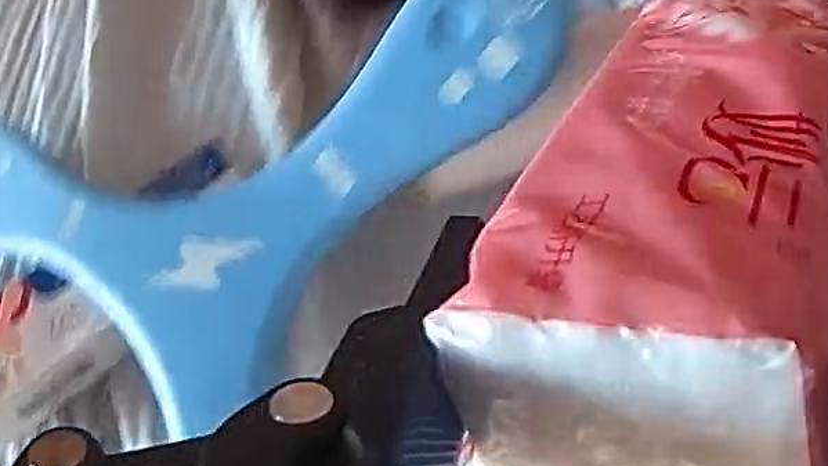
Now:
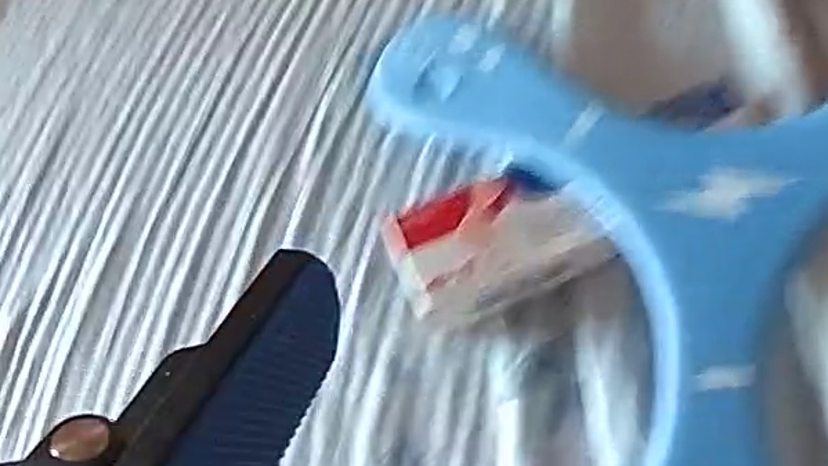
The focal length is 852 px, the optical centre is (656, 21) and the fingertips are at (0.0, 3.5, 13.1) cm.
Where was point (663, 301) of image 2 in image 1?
[160, 384]
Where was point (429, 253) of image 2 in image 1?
out of view
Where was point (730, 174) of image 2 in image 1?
[206, 242]
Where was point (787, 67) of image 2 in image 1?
[273, 113]
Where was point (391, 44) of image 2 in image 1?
out of view
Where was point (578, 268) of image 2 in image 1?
[104, 362]
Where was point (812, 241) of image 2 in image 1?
[295, 296]
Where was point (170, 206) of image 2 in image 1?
out of view
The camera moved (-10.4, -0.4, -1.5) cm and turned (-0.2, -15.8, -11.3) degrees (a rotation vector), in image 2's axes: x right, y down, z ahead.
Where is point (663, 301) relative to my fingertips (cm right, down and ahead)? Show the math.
In image 1: (160, 384)
Lens distortion: too large to triangulate
Depth: about 24.8 cm
Right of the camera: about 0.2 cm
Down from the camera: about 8.5 cm
Offset = (right, down, depth) - fingertips = (0.2, 8.5, 24.8) - (0.0, 3.5, 13.1) = (0.2, 5.0, 11.7) cm
Between the fingers? no
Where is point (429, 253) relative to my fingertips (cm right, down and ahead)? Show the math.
In image 1: out of view, so can't triangulate
Depth: about 26.3 cm
Right of the camera: about -7.4 cm
Down from the camera: about 7.6 cm
Offset = (right, down, depth) - fingertips = (-7.4, 7.6, 26.3) - (0.0, 3.5, 13.1) = (-7.4, 4.1, 13.2) cm
Between the fingers? no
